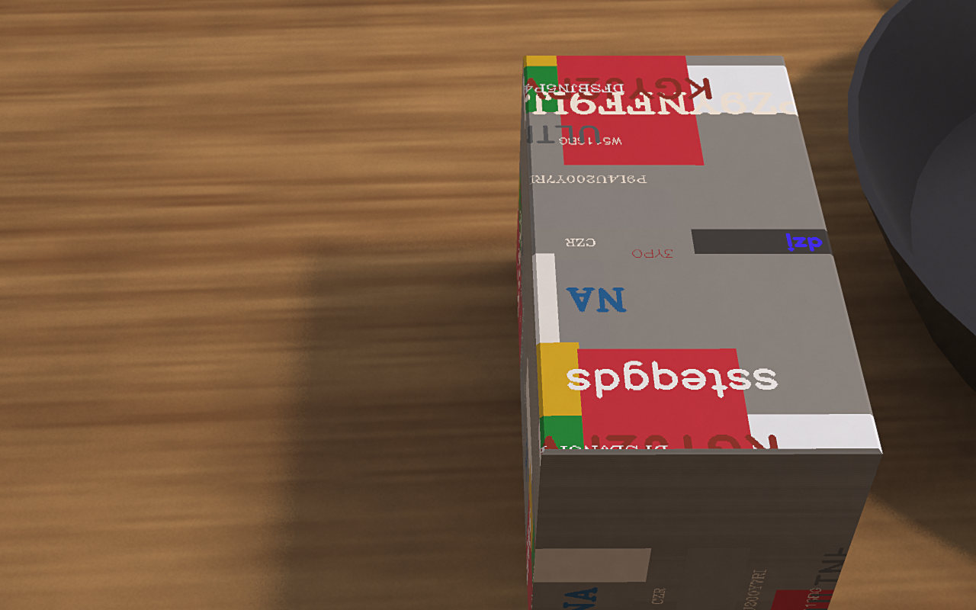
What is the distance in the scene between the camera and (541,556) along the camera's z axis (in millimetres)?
306

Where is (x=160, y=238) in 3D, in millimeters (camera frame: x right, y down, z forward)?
(-99, -20, 428)

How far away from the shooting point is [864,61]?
0.418 meters

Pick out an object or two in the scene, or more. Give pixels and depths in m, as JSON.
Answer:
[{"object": "box", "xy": [681, 342], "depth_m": 0.299}]

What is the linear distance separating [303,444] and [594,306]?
107 millimetres

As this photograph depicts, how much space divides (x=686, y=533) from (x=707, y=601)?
2.9 centimetres

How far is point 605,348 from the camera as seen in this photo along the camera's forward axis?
297mm

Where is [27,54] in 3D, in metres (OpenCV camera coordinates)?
(-0.160, -0.087, 0.489)

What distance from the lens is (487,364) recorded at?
39.5 centimetres

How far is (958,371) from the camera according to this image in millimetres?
392

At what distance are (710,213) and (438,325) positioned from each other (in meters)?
0.106

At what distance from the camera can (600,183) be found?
0.333 m

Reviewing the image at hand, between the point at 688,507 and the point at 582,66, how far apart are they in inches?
4.96

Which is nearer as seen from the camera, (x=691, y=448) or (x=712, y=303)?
(x=691, y=448)

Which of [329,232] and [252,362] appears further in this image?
[329,232]

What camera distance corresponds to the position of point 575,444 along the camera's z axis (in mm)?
280

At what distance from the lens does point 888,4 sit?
1.689 feet

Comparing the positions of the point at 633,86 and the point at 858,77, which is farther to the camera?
the point at 858,77
